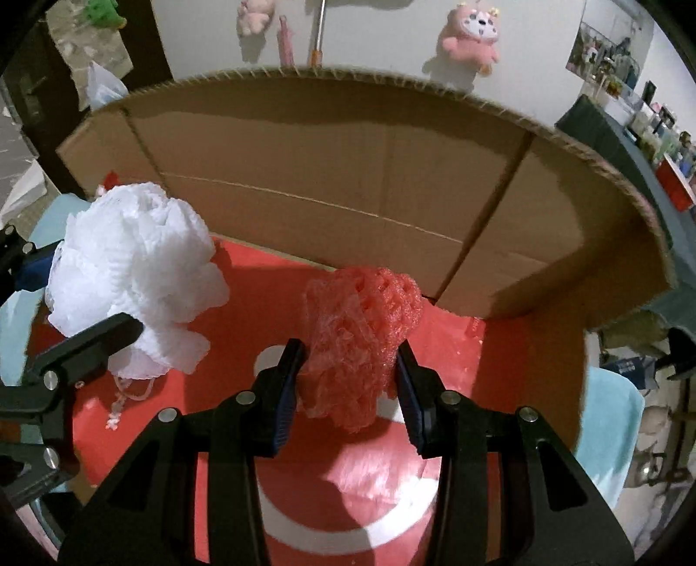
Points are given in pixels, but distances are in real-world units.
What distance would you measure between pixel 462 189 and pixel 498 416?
0.082 meters

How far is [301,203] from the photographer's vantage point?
0.138 metres

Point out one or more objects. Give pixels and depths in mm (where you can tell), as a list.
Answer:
- red foam net ball [358, 335]
- white puff [130, 278]: 91 mm

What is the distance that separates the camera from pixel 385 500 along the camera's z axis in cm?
12.1

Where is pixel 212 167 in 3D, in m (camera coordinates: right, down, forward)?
(-0.078, -0.065, 0.135)

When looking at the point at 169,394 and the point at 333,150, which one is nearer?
the point at 333,150

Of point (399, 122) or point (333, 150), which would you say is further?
point (333, 150)

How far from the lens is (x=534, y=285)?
0.385 feet

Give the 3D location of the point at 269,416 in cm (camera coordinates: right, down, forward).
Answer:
(-2.3, 4.2, 7.1)

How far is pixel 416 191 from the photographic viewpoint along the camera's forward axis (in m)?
0.104

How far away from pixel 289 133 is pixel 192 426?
115 mm

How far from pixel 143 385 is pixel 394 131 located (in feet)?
0.719

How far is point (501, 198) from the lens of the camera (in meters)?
0.088

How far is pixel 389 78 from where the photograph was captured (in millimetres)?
65

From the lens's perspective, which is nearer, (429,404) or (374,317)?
(429,404)

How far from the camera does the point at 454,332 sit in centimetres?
16.5

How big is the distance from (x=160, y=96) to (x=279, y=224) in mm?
110

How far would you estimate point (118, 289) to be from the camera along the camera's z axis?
0.089 meters
